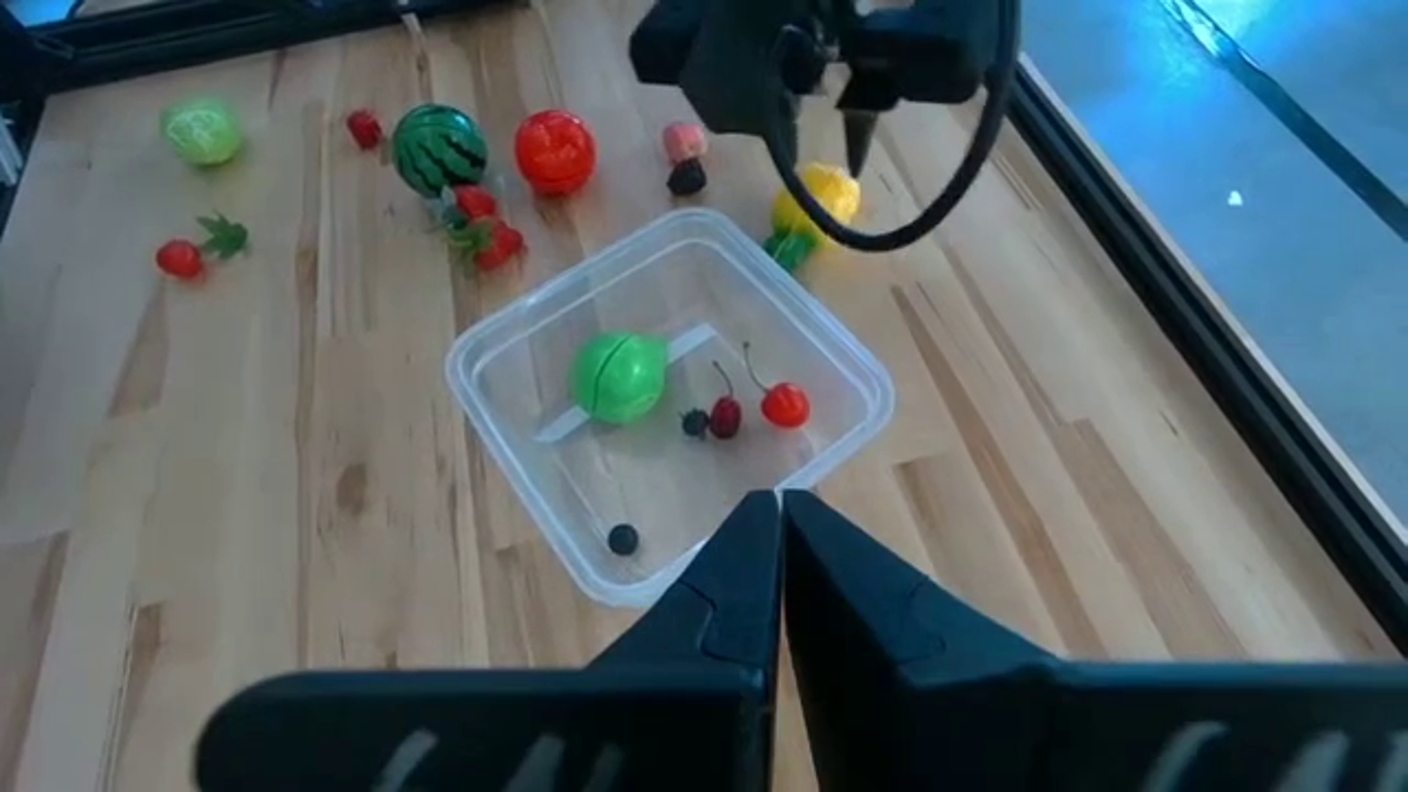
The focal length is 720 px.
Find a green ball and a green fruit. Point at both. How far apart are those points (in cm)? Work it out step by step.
Green ball: pixel (623, 359), depth ≈ 37.5 cm
Green fruit: pixel (436, 141), depth ≈ 45.7 cm
Offset across the image ≈ 19.6 cm
Depth offset = 45.7 - 37.5 = 8.2 cm
Straight-line distance = sqrt(offset across the image^2 + depth offset^2) = sqrt(19.6^2 + 8.2^2) = 21.2 cm
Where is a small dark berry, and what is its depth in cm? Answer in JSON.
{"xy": [623, 540], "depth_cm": 36.4}
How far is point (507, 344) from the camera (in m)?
0.398
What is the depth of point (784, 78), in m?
0.334
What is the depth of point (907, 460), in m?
0.386
